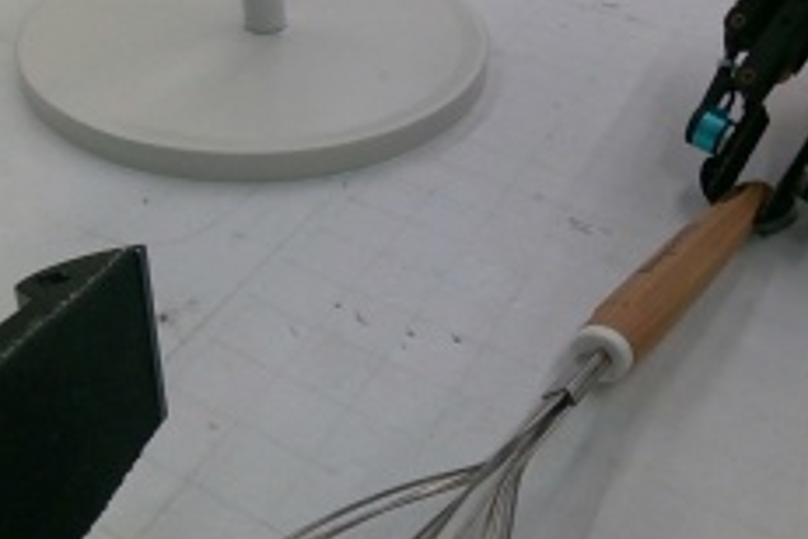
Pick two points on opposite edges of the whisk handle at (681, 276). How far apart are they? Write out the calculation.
Real span ≈ 1.7 cm
Endpoints: (658, 252), (697, 292)
Apparent span = √((697 - 658)² + (292 - 252)²) = 56 px
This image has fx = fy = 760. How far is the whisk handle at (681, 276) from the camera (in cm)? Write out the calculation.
Depth = focal length · real span / apparent span = 760 · 1.7 / 56 = 23.1 cm
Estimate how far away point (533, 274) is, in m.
0.261
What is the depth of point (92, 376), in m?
0.077
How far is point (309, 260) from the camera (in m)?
0.255
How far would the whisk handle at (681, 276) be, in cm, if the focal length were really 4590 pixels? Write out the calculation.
Depth = focal length · real span / apparent span = 4590 · 1.7 / 56 = 139.3 cm
